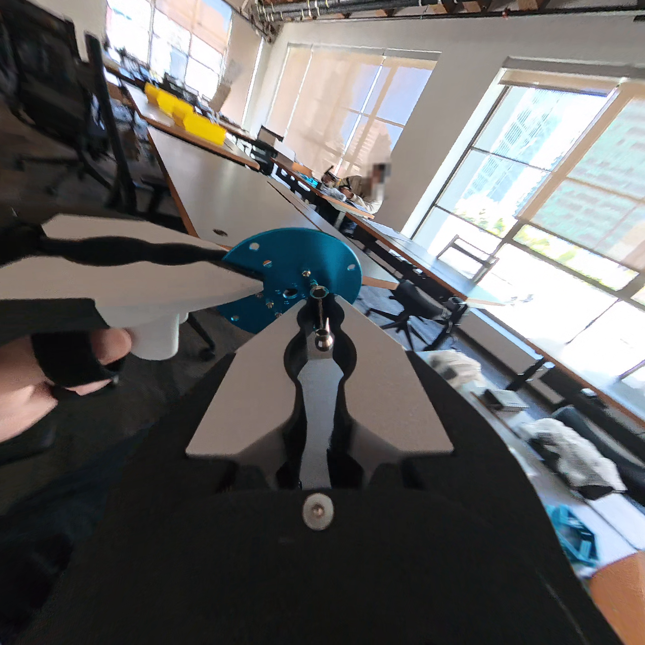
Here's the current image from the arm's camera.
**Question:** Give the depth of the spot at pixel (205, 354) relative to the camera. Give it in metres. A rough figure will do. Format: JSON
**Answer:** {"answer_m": 1.3}

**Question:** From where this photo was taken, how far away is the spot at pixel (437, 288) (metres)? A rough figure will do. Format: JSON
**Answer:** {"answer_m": 1.7}

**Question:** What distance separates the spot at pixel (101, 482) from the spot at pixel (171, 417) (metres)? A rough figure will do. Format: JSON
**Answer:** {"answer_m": 0.4}

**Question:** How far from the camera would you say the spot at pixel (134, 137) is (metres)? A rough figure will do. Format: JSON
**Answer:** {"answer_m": 2.5}

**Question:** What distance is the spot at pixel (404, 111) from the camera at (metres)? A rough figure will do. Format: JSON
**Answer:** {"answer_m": 4.2}

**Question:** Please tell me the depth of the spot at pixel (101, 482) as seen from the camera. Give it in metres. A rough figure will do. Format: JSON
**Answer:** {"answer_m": 0.3}

